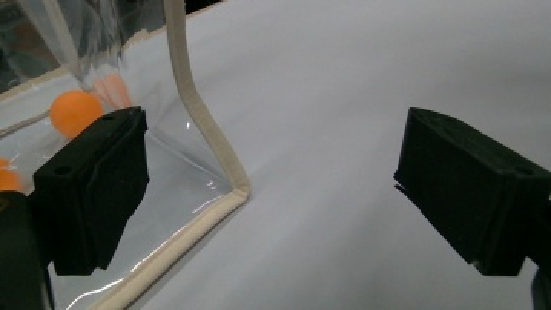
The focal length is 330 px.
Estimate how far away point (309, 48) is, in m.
0.36
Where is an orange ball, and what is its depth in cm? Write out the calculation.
Location: (77, 109)
Edges: (54, 126), (92, 95)
Size in pixels = √((92 − 54)² + (126 − 95)²) = 49 px
True size ≈ 3.8 cm
Distance = focal length × true size / size in pixels = 330 × 3.8 / 49 = 25.6 cm
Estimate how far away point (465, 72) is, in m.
0.27
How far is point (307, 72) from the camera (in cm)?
31.2
